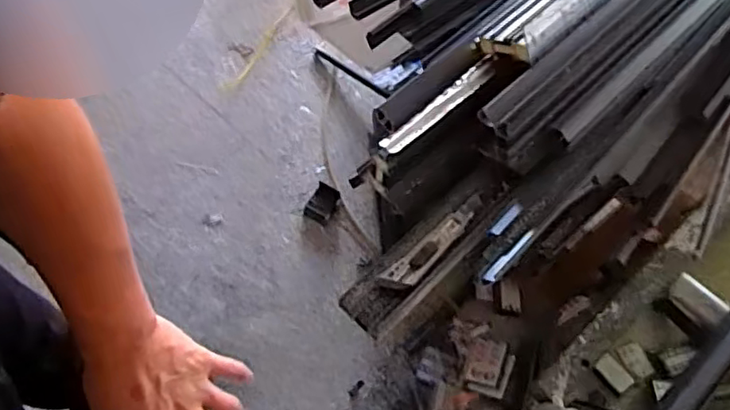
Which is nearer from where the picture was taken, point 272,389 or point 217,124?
point 272,389

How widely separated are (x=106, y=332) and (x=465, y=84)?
54.6 cm

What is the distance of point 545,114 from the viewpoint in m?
0.808

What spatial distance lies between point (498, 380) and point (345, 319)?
37.1cm

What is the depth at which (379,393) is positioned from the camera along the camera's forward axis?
142.1cm

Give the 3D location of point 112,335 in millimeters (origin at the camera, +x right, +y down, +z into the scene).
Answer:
(-194, 100, 490)

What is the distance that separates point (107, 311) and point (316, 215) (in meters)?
1.134

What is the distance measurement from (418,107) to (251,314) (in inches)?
33.38

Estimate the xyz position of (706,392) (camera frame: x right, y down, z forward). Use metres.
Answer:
(0.405, 0.222, 0.759)

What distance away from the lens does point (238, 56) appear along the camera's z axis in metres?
1.870

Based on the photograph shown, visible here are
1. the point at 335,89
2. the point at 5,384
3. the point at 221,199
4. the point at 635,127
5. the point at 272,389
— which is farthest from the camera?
the point at 335,89

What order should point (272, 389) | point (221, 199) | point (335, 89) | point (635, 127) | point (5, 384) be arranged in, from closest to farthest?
point (5, 384)
point (635, 127)
point (272, 389)
point (221, 199)
point (335, 89)

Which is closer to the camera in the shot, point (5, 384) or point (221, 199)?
point (5, 384)

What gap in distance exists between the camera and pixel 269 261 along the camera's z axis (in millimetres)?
1559

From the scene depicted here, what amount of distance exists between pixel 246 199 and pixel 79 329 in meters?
1.160

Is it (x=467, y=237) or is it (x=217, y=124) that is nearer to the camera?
(x=467, y=237)

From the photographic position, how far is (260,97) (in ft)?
5.891

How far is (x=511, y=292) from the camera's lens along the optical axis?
149.0 cm

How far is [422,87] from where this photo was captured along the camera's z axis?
32.89 inches

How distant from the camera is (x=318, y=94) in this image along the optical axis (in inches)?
71.45

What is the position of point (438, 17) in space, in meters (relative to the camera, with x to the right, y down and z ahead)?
(0.119, -0.302, 1.020)

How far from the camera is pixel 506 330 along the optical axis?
4.810ft

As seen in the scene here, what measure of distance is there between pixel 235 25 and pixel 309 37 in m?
0.246
